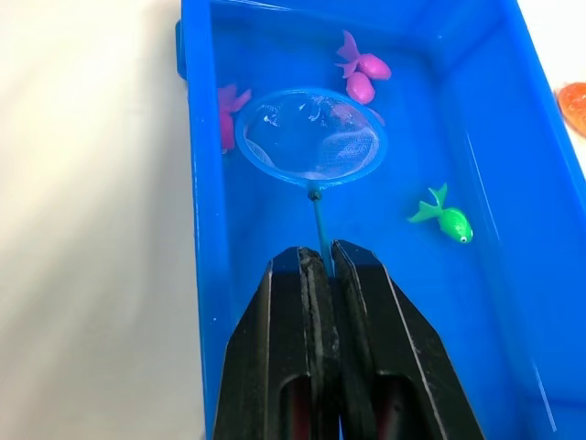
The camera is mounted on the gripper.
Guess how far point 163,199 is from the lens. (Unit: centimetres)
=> 18.5 centimetres from the camera.
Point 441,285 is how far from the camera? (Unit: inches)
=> The depth is 8.4 inches.
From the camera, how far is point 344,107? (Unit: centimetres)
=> Point 344,107 sits about 19.1 centimetres away.
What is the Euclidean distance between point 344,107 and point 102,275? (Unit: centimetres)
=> It comes to 14.6 centimetres.
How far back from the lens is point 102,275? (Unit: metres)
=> About 0.164 metres from the camera.
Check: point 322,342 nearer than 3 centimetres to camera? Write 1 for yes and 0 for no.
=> 0
